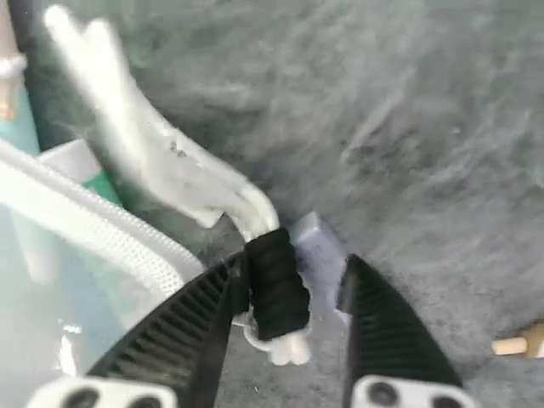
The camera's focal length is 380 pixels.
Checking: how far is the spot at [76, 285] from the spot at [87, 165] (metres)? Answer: ~0.051 m
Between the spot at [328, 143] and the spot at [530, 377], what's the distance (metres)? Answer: ~0.137 m
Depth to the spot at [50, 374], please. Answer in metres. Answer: ~0.172 m
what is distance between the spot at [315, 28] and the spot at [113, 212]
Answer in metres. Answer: ~0.089 m
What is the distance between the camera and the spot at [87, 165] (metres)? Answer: ~0.135 m
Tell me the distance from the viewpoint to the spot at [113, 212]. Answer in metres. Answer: ~0.129 m
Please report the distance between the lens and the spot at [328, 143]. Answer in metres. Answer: ~0.132 m
